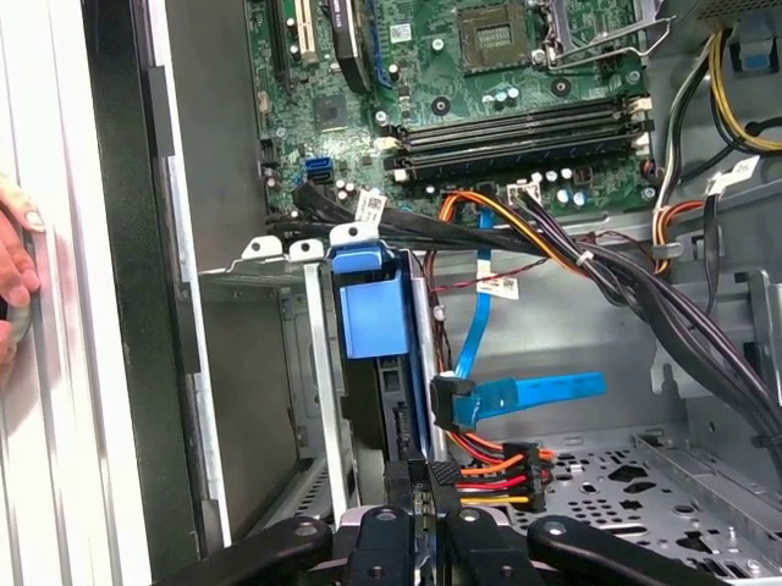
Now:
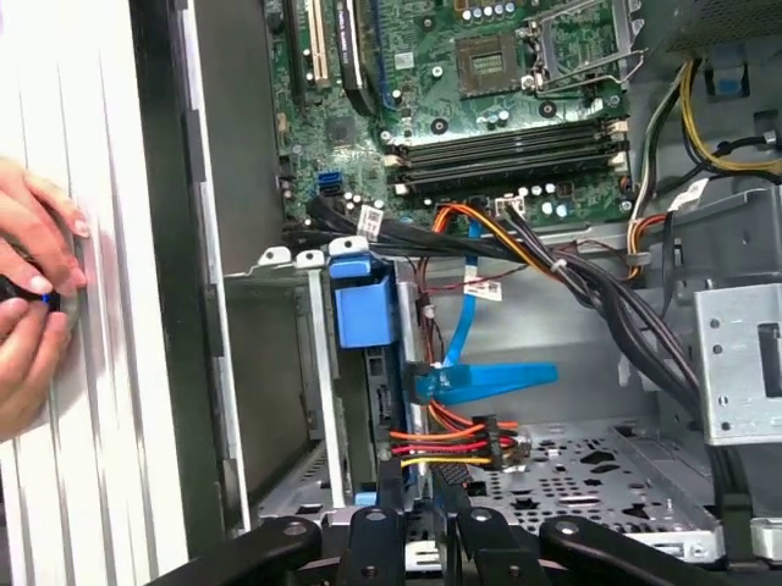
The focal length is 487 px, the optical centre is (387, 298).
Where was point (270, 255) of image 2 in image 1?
[256, 247]
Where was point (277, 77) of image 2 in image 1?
[258, 51]
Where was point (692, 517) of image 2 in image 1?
[764, 550]
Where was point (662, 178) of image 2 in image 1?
[687, 163]
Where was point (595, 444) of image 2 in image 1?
[620, 457]
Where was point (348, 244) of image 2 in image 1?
[353, 232]
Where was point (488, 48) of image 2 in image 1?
[494, 18]
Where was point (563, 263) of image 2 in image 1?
[590, 255]
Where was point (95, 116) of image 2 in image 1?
[48, 97]
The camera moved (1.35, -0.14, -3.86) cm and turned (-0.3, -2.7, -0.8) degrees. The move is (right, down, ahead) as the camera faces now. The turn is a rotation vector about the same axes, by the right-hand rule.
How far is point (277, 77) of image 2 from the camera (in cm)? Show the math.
Same point in image 1: (258, 51)
Lens distortion: small
Corrected for the turn = (258, 51) rotated by (0.3, 2.7, 0.8) degrees = (285, 49)
Disparity in y = 49 − 77 = -28 px
Pixels from centre = 49 − 298 = -249 px
Depth = (focal length × move down − pixels from centre × move ahead) ÷ disparity = (487 × (-0.14) − (-249) × (-3.86)) ÷ (-28) = (-68.18 − 961.14) ÷ (-28) = -1029.32 ÷ (-28) = 36.8 cm
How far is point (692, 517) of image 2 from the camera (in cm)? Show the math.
Same point in image 1: (764, 550)
Lens distortion: small
Corrected for the turn = (764, 550) rotated by (0.3, 2.7, 0.8) degrees = (797, 562)
Disparity in x = 797 − 692 = 105 px
Pixels from centre = 797 − 387 = 410 px
Depth = (focal length × move right − pixels from centre × move ahead) ÷ disparity = (487 × 1.35 − 410 × (-3.86)) ÷ 105 = (657.45 − (-1582.6)) ÷ 105 = 2240.05 ÷ 105 = 21.3 cm
